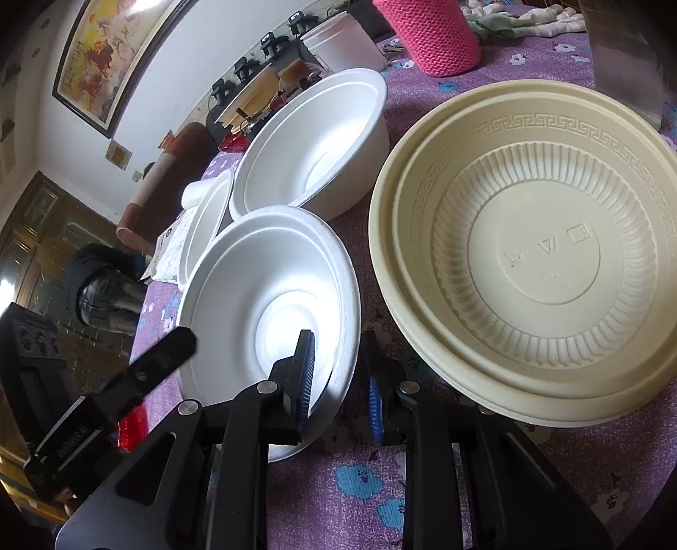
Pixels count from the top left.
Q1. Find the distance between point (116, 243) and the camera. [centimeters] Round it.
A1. 238cm.

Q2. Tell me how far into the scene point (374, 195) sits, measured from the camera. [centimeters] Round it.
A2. 10cm.

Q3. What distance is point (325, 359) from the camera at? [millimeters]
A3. 132mm.

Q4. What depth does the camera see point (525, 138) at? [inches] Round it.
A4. 4in.

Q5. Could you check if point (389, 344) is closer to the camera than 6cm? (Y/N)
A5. N.

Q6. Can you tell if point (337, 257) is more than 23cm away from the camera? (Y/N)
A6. N.

